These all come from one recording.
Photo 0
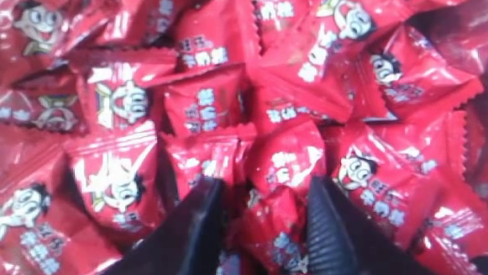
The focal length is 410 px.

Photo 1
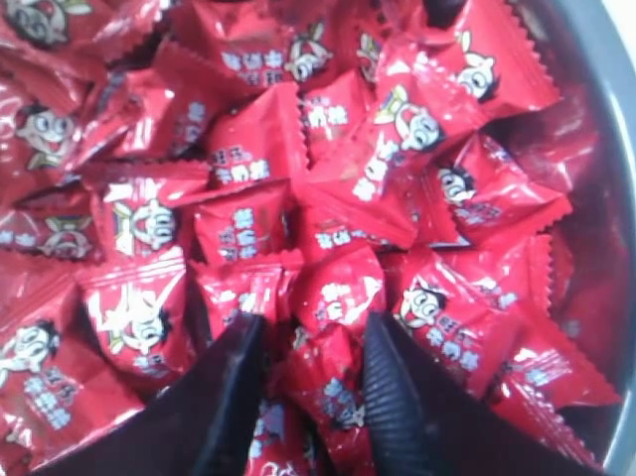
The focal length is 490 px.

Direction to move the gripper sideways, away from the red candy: right.
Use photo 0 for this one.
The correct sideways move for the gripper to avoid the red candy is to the right.
